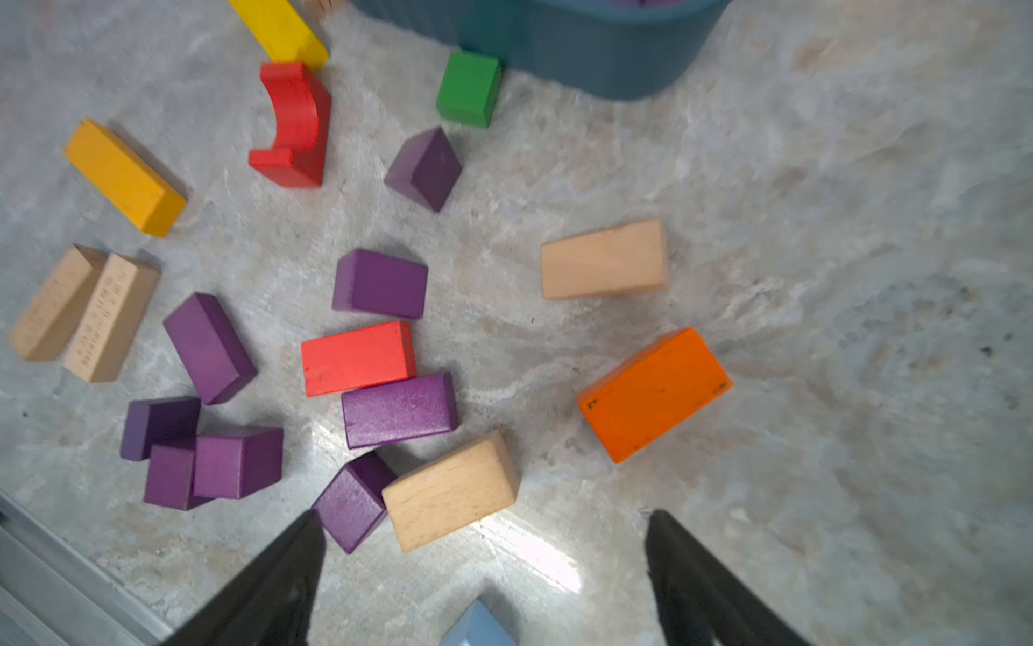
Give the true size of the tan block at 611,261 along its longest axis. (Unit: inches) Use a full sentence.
The true length of the tan block at 611,261, not its pixel size, is 2.5 inches.
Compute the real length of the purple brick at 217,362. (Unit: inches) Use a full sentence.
Along its longest axis, the purple brick at 217,362 measures 2.5 inches.
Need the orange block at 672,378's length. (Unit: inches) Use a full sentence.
At its longest, the orange block at 672,378 measures roughly 2.5 inches.
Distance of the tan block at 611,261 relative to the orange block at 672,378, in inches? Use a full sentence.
The orange block at 672,378 and the tan block at 611,261 are 2.4 inches apart.
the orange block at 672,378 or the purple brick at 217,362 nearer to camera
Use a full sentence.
The orange block at 672,378 and the purple brick at 217,362 differ in depth, and the closer of them is the orange block.
